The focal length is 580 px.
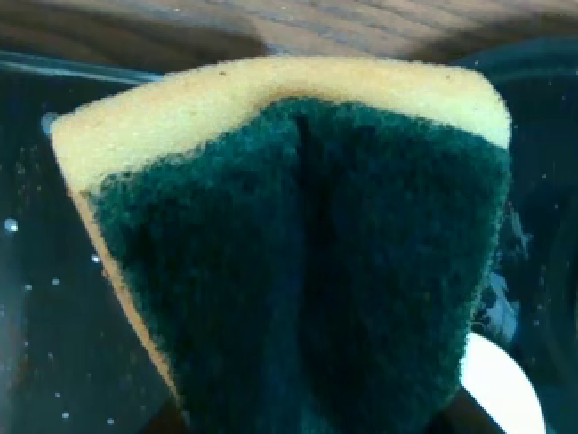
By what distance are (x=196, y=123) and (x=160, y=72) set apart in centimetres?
24.7

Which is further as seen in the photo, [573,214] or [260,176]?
[573,214]

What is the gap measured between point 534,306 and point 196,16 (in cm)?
25.9

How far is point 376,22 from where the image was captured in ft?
0.986

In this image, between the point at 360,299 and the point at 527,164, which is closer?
the point at 360,299

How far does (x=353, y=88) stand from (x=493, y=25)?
0.274 m

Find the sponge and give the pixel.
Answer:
(303, 214)

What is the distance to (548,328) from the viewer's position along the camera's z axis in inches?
13.95

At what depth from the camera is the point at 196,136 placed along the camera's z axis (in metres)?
0.064

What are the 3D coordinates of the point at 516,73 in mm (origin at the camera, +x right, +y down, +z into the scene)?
(126, -79, 309)

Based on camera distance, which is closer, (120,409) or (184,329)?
(184,329)

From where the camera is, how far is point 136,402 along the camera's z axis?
344 millimetres

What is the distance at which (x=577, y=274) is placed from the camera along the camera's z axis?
0.346 metres

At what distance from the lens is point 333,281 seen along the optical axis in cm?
6.9

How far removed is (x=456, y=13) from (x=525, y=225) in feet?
0.423

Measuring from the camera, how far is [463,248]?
2.55 inches

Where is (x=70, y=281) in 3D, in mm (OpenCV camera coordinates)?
(-118, 35, 322)

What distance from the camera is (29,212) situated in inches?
12.19
